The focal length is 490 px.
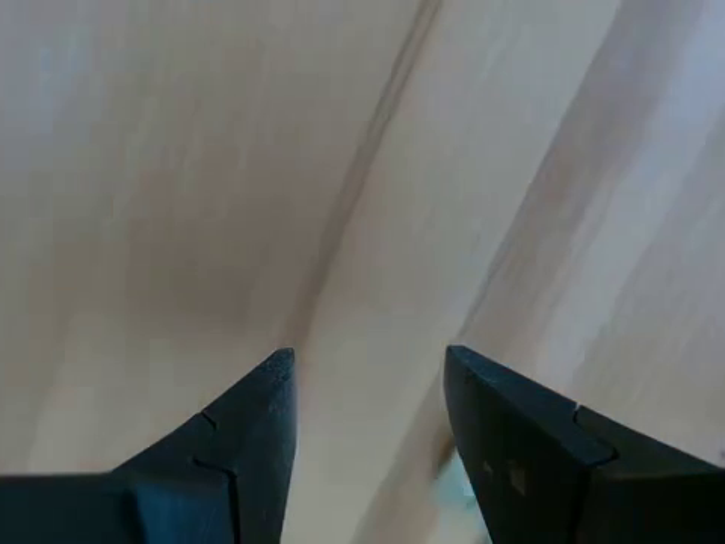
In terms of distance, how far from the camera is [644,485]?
0.169 ft

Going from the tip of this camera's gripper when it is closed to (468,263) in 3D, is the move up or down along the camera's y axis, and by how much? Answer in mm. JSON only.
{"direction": "up", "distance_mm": 23}

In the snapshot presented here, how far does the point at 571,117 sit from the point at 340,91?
0.215 ft

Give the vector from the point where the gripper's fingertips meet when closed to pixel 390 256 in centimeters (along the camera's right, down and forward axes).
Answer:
(0.6, -2.5, 2.1)

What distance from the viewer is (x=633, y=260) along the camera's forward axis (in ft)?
0.529

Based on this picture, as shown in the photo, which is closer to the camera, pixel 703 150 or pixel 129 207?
pixel 129 207

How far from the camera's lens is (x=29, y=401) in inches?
4.31

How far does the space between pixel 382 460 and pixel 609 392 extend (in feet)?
0.280

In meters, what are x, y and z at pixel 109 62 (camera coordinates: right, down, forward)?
(-0.051, -0.042, 0.095)

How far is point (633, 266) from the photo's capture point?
0.532 feet

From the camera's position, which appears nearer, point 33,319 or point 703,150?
point 33,319

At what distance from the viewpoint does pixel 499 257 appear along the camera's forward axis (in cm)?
14.3

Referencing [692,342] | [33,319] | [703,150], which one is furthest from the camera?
[692,342]

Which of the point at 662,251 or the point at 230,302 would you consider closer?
the point at 230,302

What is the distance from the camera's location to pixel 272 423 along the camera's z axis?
0.076m

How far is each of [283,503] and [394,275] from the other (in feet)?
0.216

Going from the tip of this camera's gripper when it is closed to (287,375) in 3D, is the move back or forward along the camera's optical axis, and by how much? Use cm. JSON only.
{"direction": "back", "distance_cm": 2.0}

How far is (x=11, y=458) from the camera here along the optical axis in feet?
0.367

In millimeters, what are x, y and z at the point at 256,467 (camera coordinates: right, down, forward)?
(-15, 27, 66)

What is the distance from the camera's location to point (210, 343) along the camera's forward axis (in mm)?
121

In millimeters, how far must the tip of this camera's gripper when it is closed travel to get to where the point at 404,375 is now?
38

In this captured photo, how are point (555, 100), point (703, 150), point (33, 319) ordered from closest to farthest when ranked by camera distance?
point (33, 319) < point (555, 100) < point (703, 150)

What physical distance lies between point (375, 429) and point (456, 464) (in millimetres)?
35

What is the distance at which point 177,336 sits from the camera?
0.385 feet

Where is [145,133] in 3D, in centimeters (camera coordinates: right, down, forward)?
(-4.7, -3.0, 10.1)

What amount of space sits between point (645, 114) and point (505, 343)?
76mm
